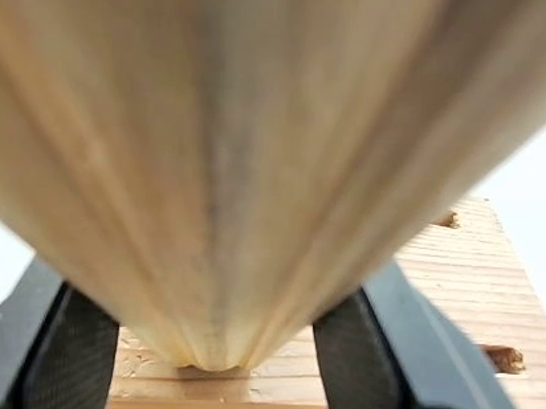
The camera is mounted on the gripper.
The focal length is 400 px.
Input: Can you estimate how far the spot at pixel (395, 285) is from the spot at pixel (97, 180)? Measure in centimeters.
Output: 5.0 cm
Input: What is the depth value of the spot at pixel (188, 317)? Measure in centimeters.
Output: 7.0 cm
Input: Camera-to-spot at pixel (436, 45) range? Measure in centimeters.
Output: 4.0 cm
